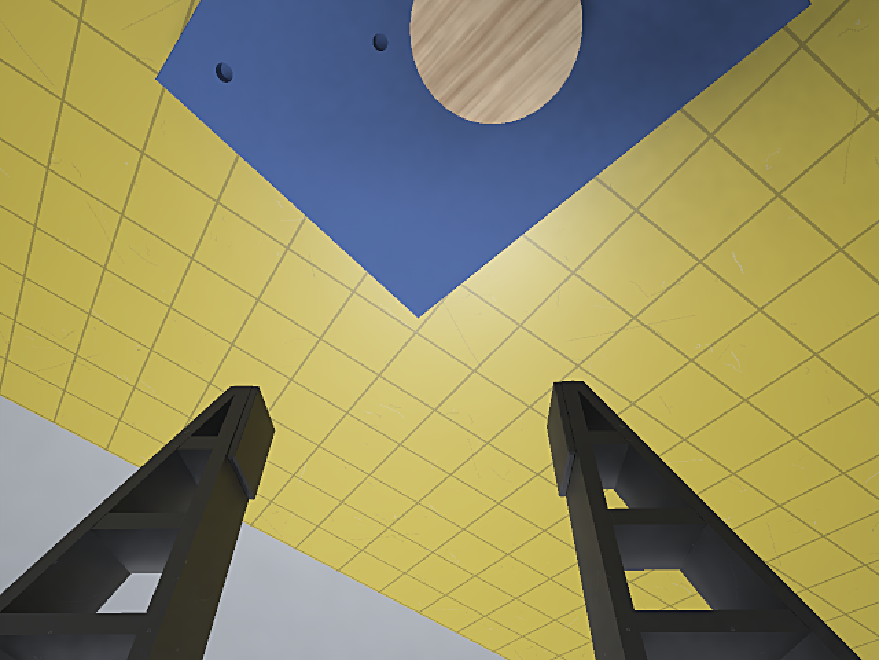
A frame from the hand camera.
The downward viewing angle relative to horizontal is 55°.
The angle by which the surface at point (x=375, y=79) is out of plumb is 90°.
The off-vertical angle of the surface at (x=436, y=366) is 90°.
